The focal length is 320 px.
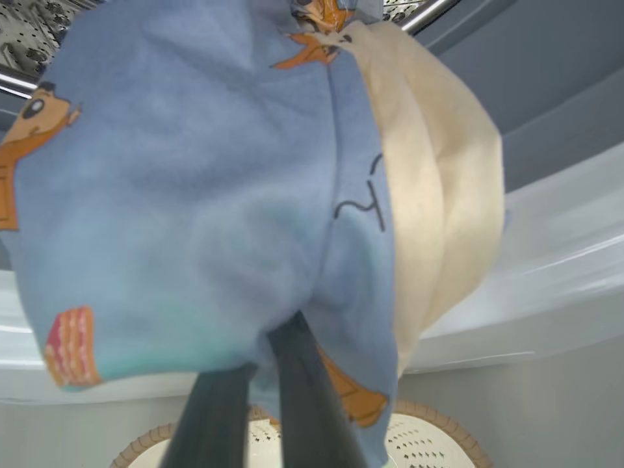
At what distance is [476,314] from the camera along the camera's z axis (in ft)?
0.519

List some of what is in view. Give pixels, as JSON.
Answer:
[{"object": "clothes", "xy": [182, 195]}]

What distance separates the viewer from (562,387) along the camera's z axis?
37.0cm

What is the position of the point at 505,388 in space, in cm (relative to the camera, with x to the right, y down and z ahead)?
(21.2, 17.0, 37.0)

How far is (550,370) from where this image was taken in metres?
0.379

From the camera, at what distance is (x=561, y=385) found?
37.1 cm

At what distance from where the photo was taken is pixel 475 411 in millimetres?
359

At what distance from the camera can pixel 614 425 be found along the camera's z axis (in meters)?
0.351

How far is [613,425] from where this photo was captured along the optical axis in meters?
0.351

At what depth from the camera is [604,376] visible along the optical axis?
376 mm

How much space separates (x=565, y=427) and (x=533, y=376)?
5.4 cm

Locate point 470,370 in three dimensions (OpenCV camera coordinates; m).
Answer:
(0.179, 0.155, 0.379)
